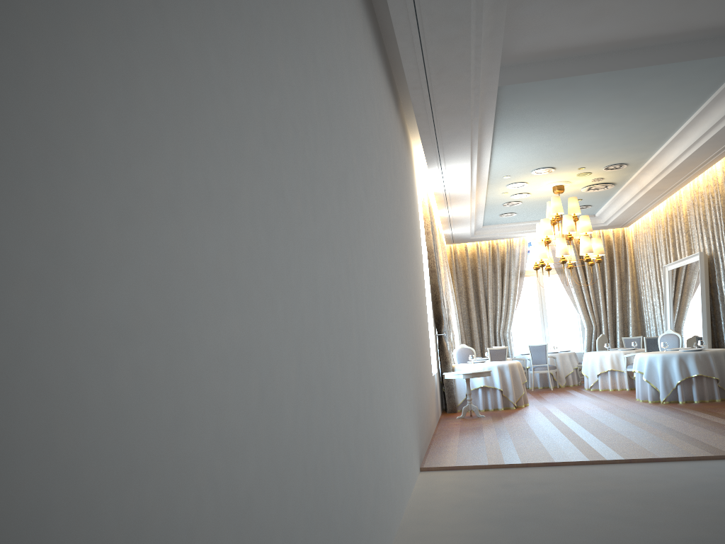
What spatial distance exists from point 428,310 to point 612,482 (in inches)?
244

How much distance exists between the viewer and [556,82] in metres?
7.66

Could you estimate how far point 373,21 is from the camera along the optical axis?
5980 millimetres

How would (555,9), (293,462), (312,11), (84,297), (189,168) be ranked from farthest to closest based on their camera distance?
(555,9), (312,11), (293,462), (189,168), (84,297)

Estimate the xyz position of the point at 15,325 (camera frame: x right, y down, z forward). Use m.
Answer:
(-0.49, 0.08, 0.89)

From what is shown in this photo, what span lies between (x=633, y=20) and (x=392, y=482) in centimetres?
549

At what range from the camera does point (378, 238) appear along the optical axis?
4.90 m

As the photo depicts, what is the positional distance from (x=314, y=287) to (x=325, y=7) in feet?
5.82

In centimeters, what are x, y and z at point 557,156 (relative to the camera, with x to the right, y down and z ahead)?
(337, -199, 1085)

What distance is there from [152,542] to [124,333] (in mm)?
406

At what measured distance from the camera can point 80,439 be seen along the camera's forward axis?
39.7 inches

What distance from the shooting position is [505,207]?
14653 millimetres

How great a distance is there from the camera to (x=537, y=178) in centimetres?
1225

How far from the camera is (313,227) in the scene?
2747 mm

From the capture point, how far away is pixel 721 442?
6.75 meters

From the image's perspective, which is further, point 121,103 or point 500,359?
point 500,359

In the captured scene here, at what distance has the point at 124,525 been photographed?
3.64 ft

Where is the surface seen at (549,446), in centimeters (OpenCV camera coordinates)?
(215, 201, 725)

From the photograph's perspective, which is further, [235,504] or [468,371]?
[468,371]

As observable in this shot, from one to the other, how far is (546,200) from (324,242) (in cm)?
1223

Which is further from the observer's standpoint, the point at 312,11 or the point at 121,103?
the point at 312,11

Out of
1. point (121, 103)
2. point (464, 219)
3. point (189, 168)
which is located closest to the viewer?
point (121, 103)

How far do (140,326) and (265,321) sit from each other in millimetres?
768
